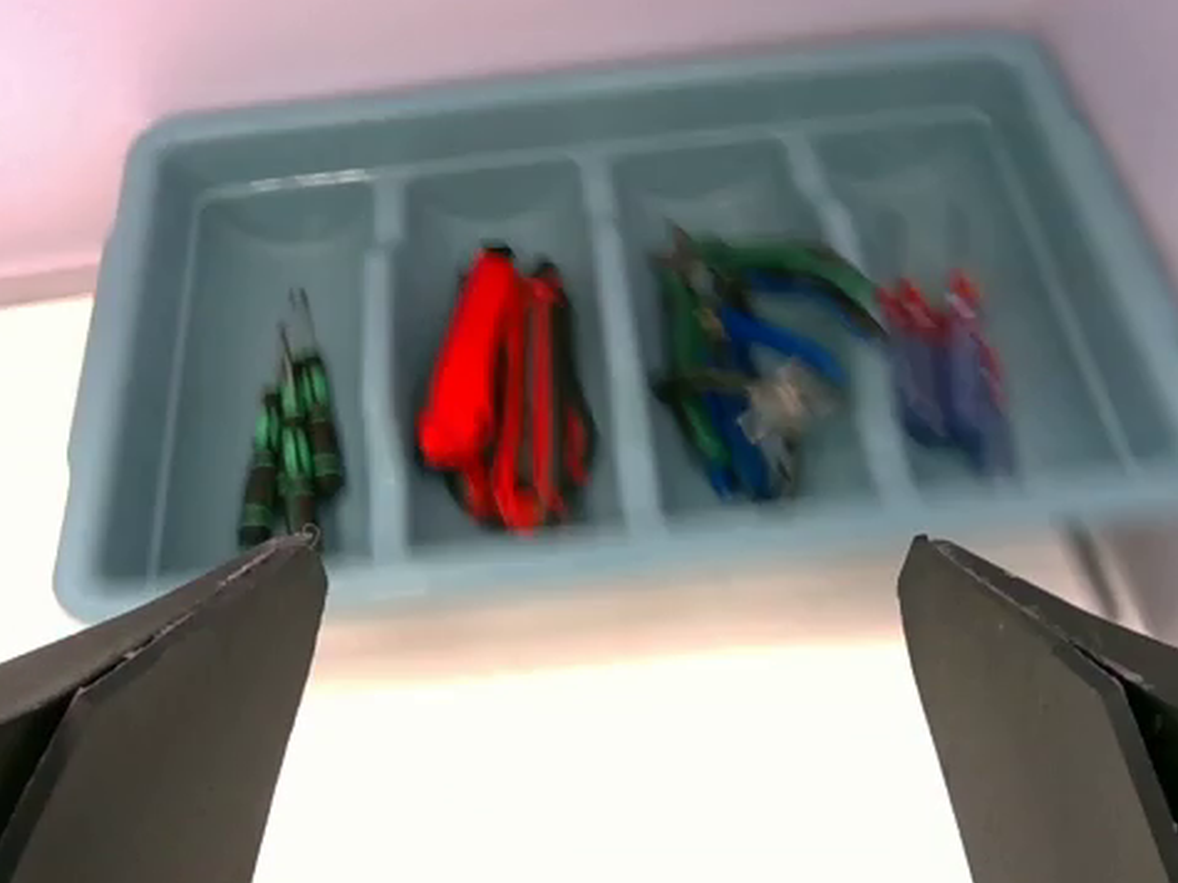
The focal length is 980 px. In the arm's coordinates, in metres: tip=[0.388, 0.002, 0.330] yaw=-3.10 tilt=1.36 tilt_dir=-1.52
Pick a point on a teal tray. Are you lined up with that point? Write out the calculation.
Teal tray: at (638, 83)
Going straight down, the gripper lands at: (633, 828)
Gap right in the image ≈ 0.009 m
Gap up in the image ≈ 0.376 m
Image right, in the arm's axes = (cos(yaw), sin(yaw)) = (cos(-3.10), sin(-3.10)) = (-0.999, -0.042)
Image up, in the arm's axes = (-sin(yaw), cos(yaw)) = (0.042, -0.999)
Move = gap right · image right + gap up · image up = 0.009 · (-0.999, -0.042) + 0.376 · (0.042, -0.999) = (0.007, -0.376) m
Target = tip + move = (0.388, 0.002) + (0.007, -0.376) = (0.395, -0.374) m
Distance to move = √(0.007² + (-0.376)²) = 0.376 m
Lined up (within 0.02 m)? 0.376 ≥ 0.02, so no
